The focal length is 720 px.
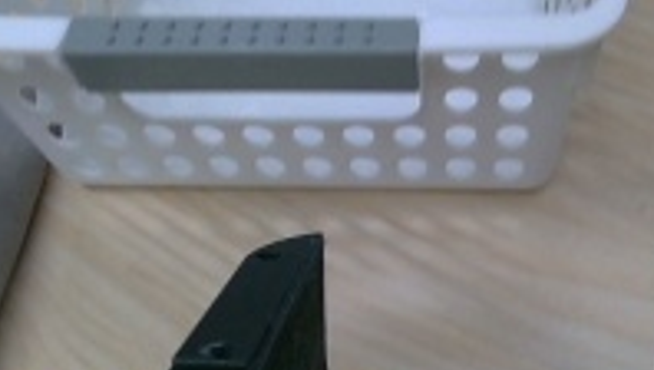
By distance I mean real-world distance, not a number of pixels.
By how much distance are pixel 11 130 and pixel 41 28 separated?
70 millimetres

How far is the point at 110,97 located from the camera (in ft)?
0.643

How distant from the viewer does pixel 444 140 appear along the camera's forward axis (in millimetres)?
193

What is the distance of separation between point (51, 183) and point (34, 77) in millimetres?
62

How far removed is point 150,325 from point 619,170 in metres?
0.149

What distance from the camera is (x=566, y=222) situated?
0.209m

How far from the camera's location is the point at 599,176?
0.712 ft

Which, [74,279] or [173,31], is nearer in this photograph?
[173,31]

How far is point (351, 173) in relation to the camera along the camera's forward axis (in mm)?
214

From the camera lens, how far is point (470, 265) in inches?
8.07

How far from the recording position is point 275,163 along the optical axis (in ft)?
0.705

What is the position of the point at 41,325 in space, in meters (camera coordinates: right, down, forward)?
(-0.080, 0.040, 0.214)

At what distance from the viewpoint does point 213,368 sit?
0.070 m

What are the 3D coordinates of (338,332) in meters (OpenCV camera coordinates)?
(0.004, 0.041, 0.199)

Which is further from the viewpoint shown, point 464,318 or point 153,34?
point 464,318

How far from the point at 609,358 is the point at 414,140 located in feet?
0.259

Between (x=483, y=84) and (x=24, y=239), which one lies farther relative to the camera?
(x=24, y=239)

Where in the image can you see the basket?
(586, 1)
